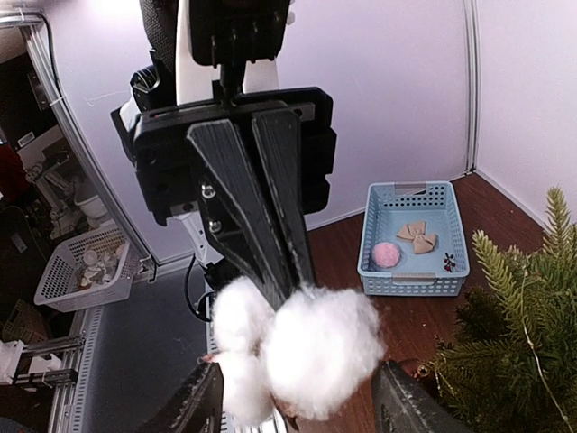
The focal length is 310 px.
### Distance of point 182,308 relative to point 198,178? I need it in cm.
63.6 centimetres

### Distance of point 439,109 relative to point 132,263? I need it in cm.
94.1 centimetres

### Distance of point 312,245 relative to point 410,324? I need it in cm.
31.4 centimetres

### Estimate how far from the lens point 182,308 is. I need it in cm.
66.8 centimetres

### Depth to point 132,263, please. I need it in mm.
756 millimetres

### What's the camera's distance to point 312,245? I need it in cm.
74.6 centimetres

